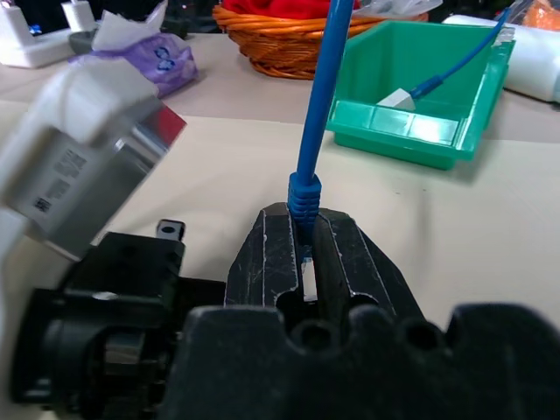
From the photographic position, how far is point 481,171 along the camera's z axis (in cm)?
25.4

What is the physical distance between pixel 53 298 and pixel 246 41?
37.9cm

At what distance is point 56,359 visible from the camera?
3.35 inches

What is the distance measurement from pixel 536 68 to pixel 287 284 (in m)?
0.333

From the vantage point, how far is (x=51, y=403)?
8.9 cm

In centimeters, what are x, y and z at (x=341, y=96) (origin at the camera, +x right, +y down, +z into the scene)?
(5.1, -8.7, 26.6)

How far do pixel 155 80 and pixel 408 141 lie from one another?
26.2 cm

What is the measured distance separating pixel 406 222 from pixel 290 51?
0.263 metres

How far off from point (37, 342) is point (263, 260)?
2.47 inches

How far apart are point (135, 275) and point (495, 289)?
0.167 meters

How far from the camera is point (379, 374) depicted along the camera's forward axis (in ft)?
0.163

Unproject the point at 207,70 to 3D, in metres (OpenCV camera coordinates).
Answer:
(-0.091, -0.188, 0.463)

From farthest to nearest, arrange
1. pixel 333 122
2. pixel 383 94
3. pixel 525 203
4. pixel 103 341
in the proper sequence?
pixel 383 94 → pixel 333 122 → pixel 525 203 → pixel 103 341

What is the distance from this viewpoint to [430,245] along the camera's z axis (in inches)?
7.76

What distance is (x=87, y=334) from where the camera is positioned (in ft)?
0.290

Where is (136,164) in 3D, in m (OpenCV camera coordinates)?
(-0.032, -0.011, 0.081)

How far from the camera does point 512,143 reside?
0.287m

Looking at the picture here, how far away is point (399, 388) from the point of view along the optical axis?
0.047 m

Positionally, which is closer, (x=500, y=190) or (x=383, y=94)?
(x=500, y=190)

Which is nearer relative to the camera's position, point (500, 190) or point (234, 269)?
point (234, 269)

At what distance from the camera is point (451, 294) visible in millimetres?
169

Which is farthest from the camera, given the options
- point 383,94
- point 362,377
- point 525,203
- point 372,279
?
point 383,94
